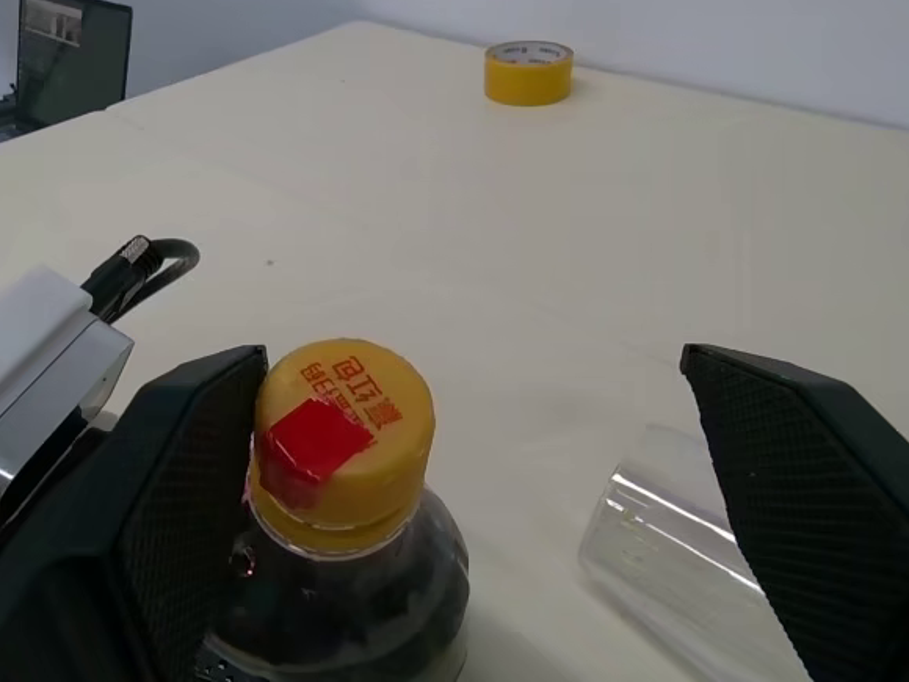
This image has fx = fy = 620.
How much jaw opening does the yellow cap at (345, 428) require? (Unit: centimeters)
2.6 cm.

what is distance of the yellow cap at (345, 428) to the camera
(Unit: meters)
0.093 m.

